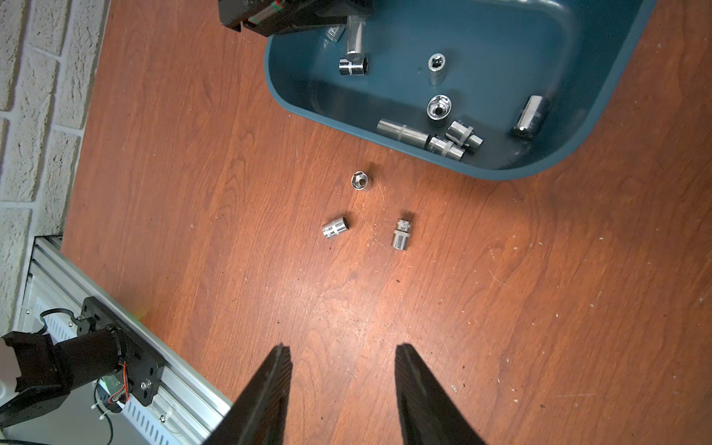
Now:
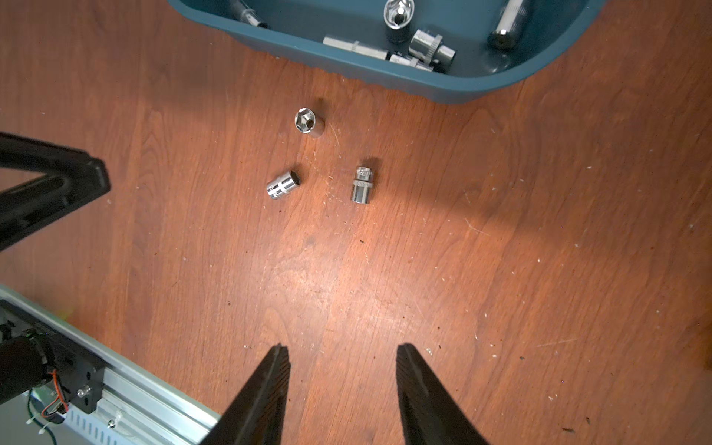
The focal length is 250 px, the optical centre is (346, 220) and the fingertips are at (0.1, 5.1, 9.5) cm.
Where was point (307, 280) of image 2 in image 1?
[347, 309]
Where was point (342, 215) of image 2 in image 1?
[382, 257]
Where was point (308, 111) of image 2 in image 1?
[361, 173]
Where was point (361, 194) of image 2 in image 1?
[400, 242]
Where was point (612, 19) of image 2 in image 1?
[615, 122]
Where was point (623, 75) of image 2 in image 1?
[628, 166]
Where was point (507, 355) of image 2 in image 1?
[528, 401]
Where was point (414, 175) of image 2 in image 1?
[446, 230]
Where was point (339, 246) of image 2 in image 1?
[378, 283]
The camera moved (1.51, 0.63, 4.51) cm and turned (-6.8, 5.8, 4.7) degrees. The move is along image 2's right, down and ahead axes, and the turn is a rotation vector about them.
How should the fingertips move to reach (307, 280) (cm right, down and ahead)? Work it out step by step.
Same point in image 1: (347, 309)
Lens distortion: small
Without the rotation = (347, 309) rotated by (6.8, -5.8, -4.7) degrees = (328, 278)
Shift in x = 328 − 307 = 21 px
Pixels from centre = 328 − 346 = -18 px
Depth = (focal length × move right − pixels from centre × move ahead) / shift = (250 × 1.51 − (-18) × 4.51) / 21 = (377.5 − (-81.18)) / 21 = 458.68 / 21 = 21.8 cm
Right of the camera ≈ -3.5 cm
Down from the camera ≈ 4.9 cm
From the fingertips = (right, down, depth) − fingertips = (-3.5, 4.9, 21.8) − (0.1, 5.1, 9.5) = (-3.6, -0.2, 12.3) cm
Would the fingertips close on that exact spot? no
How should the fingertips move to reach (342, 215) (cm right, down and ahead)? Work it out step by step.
Same point in image 1: (382, 257)
Lens distortion: small
Without the rotation = (382, 257) rotated by (6.8, -5.8, -4.7) degrees = (358, 225)
Shift in x = 358 − 342 = 16 px
Pixels from centre = 358 − 346 = 12 px
Depth = (focal length × move right − pixels from centre × move ahead) / shift = (250 × 1.51 − 12 × 4.51) / 16 = (377.5 − 54.12) / 16 = 323.38 / 16 = 20.2 cm
Right of the camera = (x − centre x) × depth / focal length = (342 − 346) × 20.2 / 250 = -0.3 cm
Down from the camera = (y − centre y) × depth / focal length = (215 − 220) × 20.2 / 250 = -0.4 cm
From the fingertips = (right, down, depth) − fingertips = (-0.3, -0.4, 20.2) − (0.1, 5.1, 9.5) = (-0.4, -5.5, 10.7) cm
Would the fingertips close on that exact spot? no
